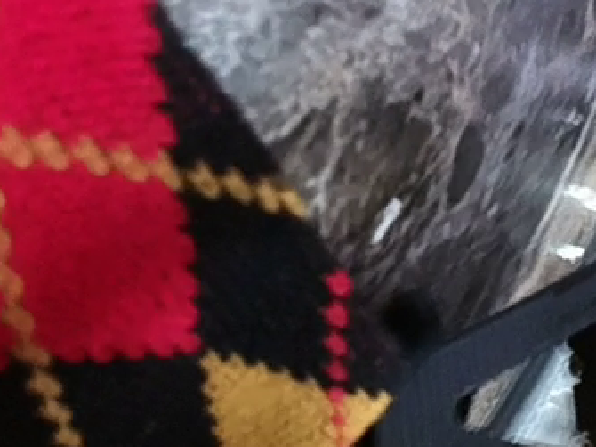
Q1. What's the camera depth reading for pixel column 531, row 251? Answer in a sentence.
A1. The range from the camera to pixel column 531, row 251 is 185 millimeters.

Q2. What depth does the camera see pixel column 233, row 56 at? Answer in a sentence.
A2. From where the picture was taken, pixel column 233, row 56 is about 65 millimeters away.

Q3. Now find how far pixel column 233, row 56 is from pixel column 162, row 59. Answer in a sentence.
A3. Pixel column 162, row 59 and pixel column 233, row 56 are 11 millimeters apart.

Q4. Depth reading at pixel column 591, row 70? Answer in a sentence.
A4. The camera is separated from pixel column 591, row 70 by 182 millimeters.

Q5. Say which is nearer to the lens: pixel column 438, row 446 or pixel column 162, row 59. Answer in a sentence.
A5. Of pixel column 438, row 446 and pixel column 162, row 59, the shallower in depth is pixel column 162, row 59.

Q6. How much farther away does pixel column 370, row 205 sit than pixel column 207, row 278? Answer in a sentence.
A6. The distance from the camera to pixel column 370, row 205 exceeds that to pixel column 207, row 278 by 32 millimeters.

